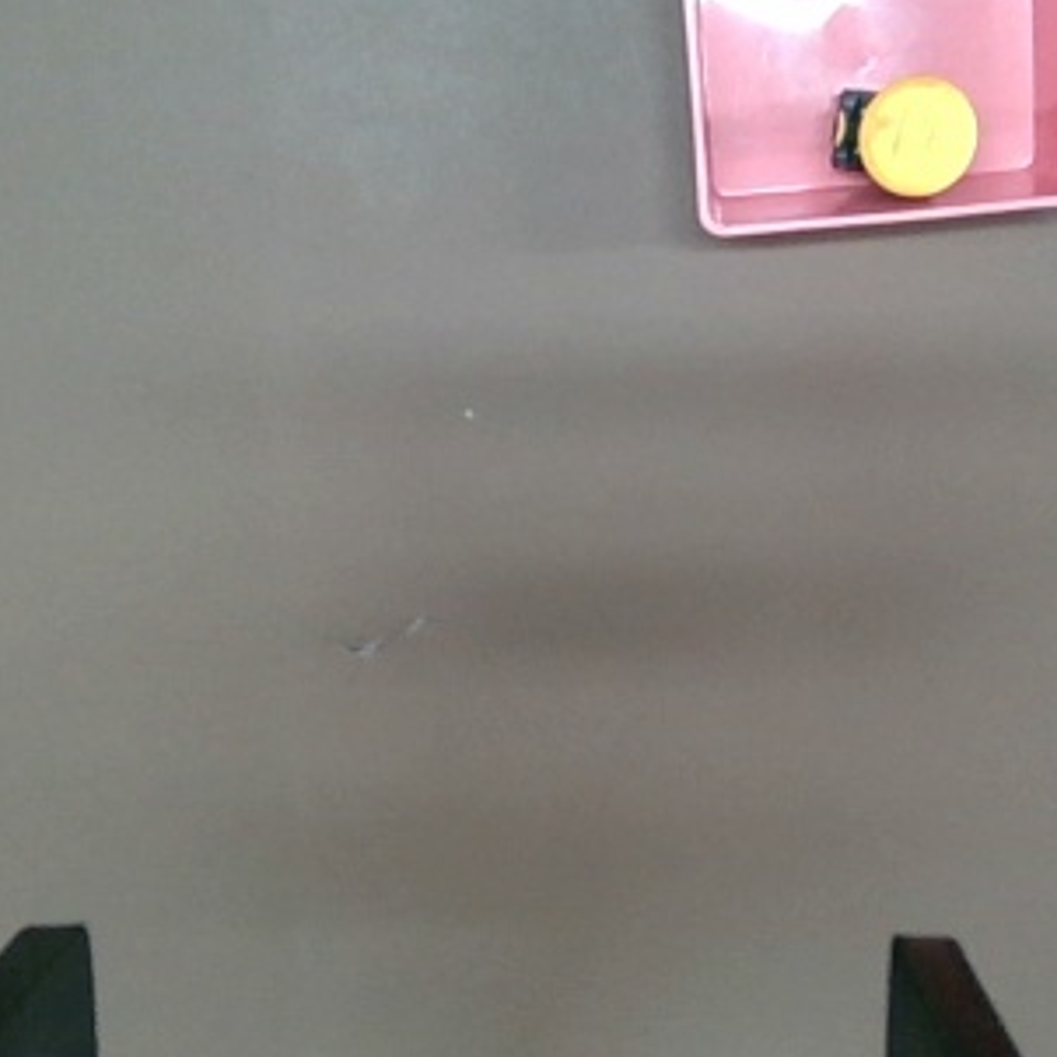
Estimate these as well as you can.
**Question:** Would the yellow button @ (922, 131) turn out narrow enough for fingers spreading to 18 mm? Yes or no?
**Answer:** no

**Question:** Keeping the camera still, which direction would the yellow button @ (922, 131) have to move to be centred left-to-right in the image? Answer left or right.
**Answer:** left

